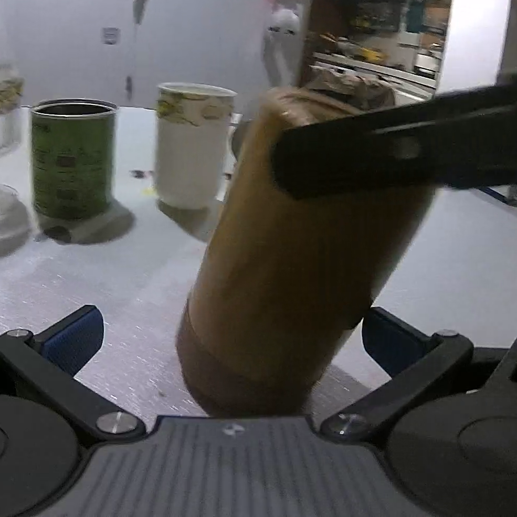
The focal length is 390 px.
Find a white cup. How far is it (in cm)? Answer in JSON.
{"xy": [194, 113], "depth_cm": 28.8}
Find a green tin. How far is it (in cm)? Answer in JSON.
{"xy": [71, 132], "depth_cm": 26.4}
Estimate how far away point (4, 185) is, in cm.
31.5
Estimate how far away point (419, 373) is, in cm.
7.5
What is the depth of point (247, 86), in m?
1.324
